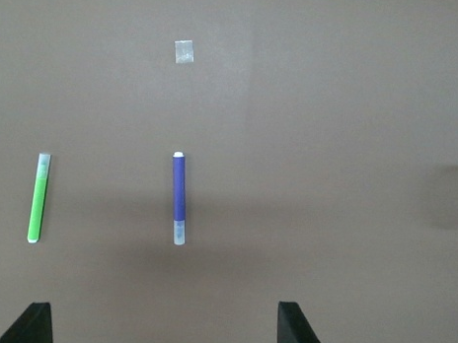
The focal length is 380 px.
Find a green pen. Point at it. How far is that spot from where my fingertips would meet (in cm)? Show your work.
Where the fingertips would meet: pixel (165, 311), depth: about 16.4 cm
Green pen: pixel (44, 158), depth: about 54.5 cm
Forward = object depth - fingertip depth = 54.5 - 16.4 = 38.1 cm
Right of the fingertips: about -19.6 cm
Down from the fingertips: about -7.5 cm
Straight-line distance = sqrt(forward^2 + right^2 + down^2) = sqrt(38.1^2 + (-19.6)^2 + (-7.5)^2) = 43.5 cm
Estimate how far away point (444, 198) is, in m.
0.535
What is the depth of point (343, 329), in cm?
56.1
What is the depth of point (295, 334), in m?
0.123
